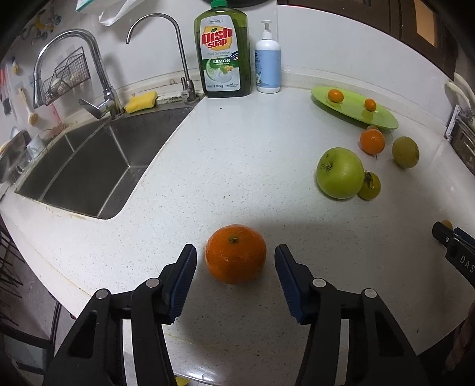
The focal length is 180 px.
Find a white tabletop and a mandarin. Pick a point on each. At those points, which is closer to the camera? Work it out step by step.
White tabletop: pixel (237, 154), depth ≈ 21.9 cm
Mandarin: pixel (236, 257), depth ≈ 10.5 cm
Comparison: 10.5 < 21.9
Closer: mandarin
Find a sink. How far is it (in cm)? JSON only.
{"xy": [89, 166], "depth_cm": 40.0}
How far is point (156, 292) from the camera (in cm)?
6.9
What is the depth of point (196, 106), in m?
0.34
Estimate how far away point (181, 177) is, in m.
0.20
